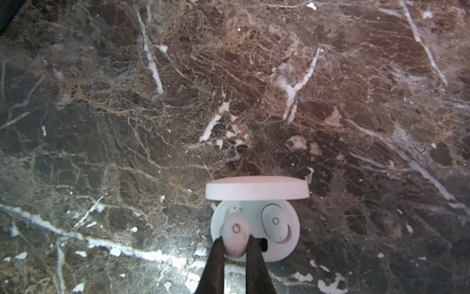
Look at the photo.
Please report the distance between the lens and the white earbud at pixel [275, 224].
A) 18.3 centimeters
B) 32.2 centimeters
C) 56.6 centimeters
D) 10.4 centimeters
D
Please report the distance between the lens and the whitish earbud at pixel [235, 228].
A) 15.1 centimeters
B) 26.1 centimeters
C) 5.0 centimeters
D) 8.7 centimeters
D
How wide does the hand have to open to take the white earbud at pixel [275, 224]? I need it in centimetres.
1.5 centimeters
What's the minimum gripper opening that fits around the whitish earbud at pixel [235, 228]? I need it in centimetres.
1.5 centimeters
